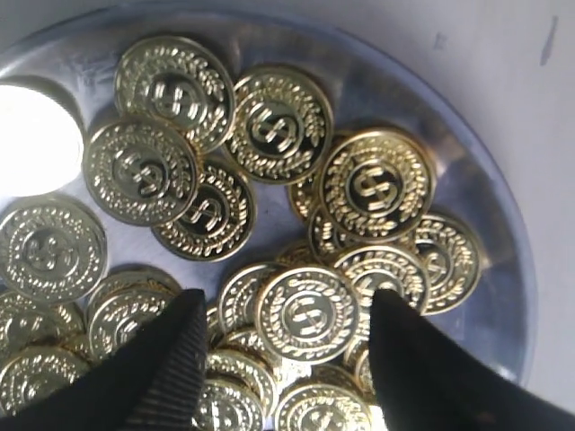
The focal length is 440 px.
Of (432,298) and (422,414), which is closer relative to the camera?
(422,414)

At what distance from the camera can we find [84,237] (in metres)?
0.141

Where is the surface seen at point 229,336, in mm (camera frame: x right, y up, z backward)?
(-19, -46, -149)

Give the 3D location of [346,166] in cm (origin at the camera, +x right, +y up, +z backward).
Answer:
(1.8, 0.9, -13.3)

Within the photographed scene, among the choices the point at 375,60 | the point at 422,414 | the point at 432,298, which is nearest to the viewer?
the point at 422,414

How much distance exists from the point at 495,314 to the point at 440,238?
0.033 m

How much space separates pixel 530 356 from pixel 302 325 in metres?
0.075

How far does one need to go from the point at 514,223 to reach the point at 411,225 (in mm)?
30

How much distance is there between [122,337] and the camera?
14.7cm

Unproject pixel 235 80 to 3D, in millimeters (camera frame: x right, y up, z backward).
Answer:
(-14, 34, -127)

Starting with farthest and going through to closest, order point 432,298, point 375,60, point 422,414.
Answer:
1. point 432,298
2. point 375,60
3. point 422,414

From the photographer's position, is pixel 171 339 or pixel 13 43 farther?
pixel 13 43

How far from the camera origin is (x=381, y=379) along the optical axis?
0.351ft

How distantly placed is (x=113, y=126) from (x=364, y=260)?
0.087 metres

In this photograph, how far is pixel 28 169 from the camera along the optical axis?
0.429 feet

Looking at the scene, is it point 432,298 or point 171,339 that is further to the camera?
point 432,298

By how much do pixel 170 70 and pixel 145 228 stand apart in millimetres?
51

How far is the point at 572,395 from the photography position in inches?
6.40

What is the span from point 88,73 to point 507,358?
0.516ft

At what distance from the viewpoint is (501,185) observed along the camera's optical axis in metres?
0.131

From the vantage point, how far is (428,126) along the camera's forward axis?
12.7 centimetres

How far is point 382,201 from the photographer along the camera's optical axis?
0.135 meters

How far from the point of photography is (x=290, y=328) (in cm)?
14.8
